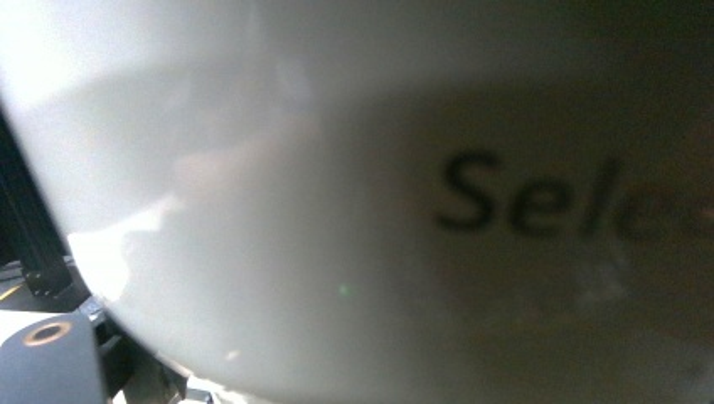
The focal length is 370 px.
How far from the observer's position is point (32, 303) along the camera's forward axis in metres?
1.233
